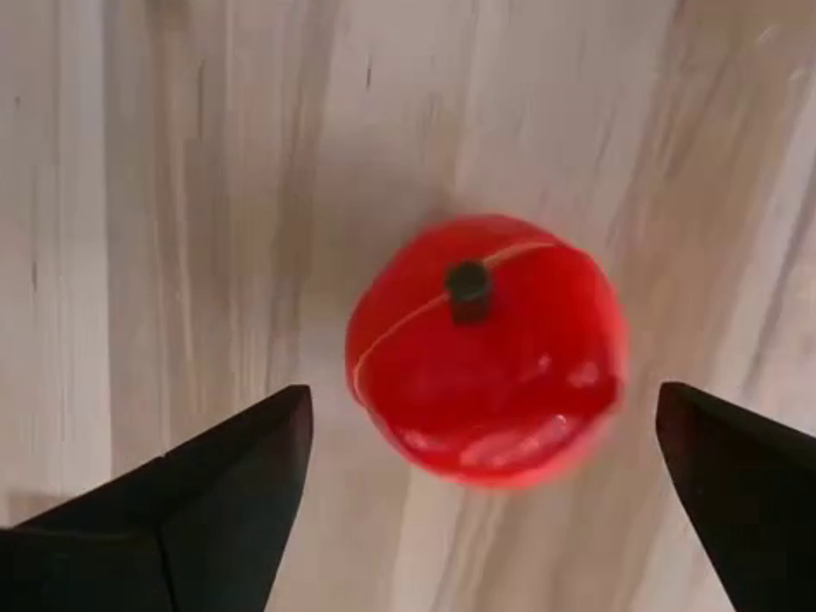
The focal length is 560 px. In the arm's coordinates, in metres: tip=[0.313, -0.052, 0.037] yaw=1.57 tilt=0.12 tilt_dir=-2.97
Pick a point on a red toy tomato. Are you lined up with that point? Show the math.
Red toy tomato: at (483, 350)
Where the gripper would land: (491, 407)
Error right in the image ≈ -0.003 m
Error up in the image ≈ 0.015 m
Image right, in the arm's axes = (cos(yaw), sin(yaw)) = (cos(1.57), sin(1.57)) = (0.001, 1.000)
Image up, in the arm's axes = (-sin(yaw), cos(yaw)) = (-1.000, 0.001)
Move = error right × image right + error up × image up = -0.003 × (0.001, 1.000) + 0.015 × (-1.000, 0.001) = (-0.015, -0.003) m
Target = tip + move = (0.313, -0.052) + (-0.015, -0.003) = (0.298, -0.055) m
Length of the move = √((-0.015)² + (-0.003)²) = 0.015 m
Lined up (within 0.02 m)? 0.015 < 0.02, so yes
